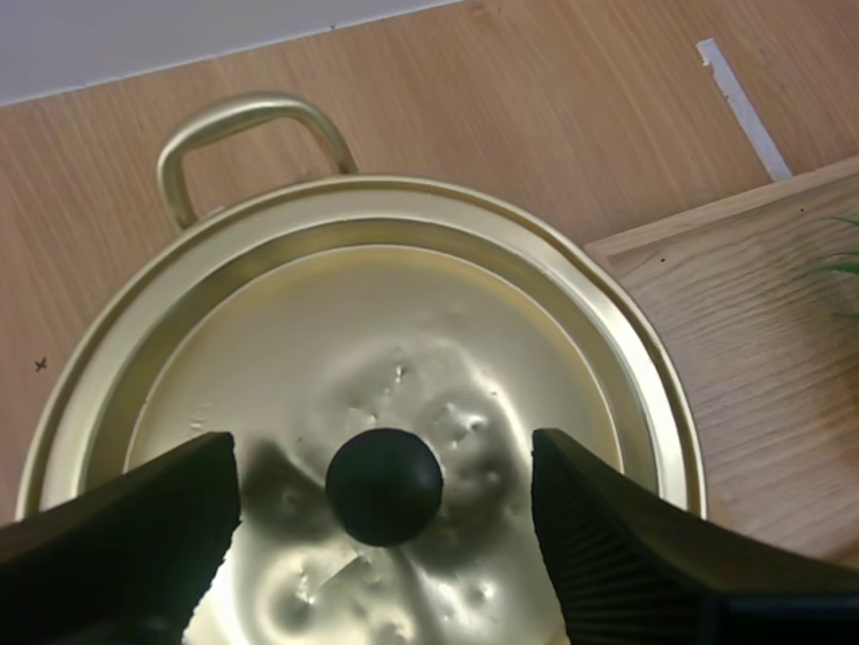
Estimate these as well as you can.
Prompt: The black knob at 383,487 less wide than 0.5 inches?
Response: No.

Prompt: Looking at this photo, what's the depth of the black knob at 383,487? Measure in inches. Roughly is fine.
Response: 4

